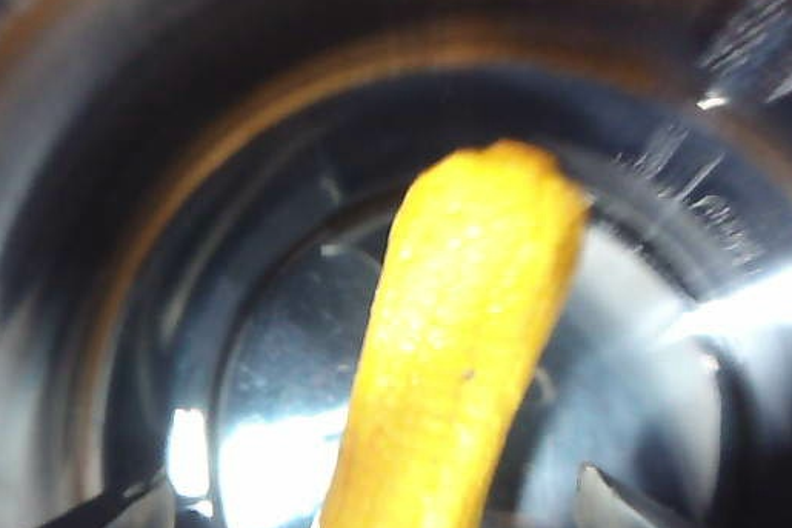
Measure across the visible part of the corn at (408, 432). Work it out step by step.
Real size: about 3.0 cm
Edges: (348, 415), (499, 459)
Size in the image = sqrt((499 - 348)^2 + (459 - 415)^2) = 157 px
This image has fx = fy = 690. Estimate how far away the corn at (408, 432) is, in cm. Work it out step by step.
Distance from the camera = focal length * real size / size in the image = 690 * 3.0 / 157 = 13.2 cm
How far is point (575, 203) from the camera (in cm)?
12.9
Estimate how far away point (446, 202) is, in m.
0.13
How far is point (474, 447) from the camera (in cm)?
12.6
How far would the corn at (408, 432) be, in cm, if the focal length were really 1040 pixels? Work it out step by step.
Distance from the camera = focal length * real size / size in the image = 1040 * 3.0 / 157 = 19.9 cm
